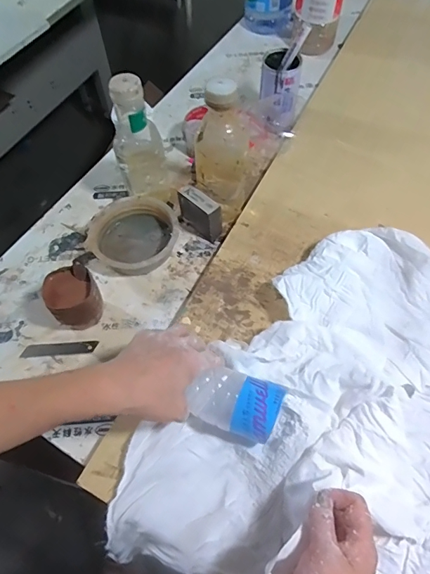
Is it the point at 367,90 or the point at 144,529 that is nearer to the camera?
the point at 144,529

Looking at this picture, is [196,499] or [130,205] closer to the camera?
[196,499]

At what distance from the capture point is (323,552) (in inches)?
12.80

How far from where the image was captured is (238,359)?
1.567 ft

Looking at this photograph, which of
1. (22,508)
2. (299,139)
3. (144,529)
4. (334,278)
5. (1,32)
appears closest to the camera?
(144,529)

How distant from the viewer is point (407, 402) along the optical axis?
483 mm

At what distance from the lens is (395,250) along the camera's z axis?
1.875ft

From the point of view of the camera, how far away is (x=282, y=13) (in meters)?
0.88

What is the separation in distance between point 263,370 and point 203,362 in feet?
0.37

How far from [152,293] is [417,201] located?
1.439 feet

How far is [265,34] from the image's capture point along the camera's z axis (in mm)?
913

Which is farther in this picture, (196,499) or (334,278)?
(334,278)

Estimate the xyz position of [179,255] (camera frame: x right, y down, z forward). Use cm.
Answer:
(-5.4, -4.7, 62.2)

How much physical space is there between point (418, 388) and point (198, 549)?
304mm

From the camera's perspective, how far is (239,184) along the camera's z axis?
591 millimetres

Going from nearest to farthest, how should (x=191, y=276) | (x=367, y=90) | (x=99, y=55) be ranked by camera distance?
(x=191, y=276), (x=367, y=90), (x=99, y=55)

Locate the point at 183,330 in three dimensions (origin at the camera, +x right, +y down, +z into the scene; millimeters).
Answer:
(-35, 48, 458)

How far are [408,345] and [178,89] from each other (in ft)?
2.08

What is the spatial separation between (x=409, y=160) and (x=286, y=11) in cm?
45.0

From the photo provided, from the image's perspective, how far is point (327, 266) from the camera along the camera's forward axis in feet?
1.80

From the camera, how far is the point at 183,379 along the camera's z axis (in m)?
0.40

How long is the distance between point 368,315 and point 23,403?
40.0 centimetres

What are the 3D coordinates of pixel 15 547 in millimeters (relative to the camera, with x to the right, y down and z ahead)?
(-627, 816, 1288)
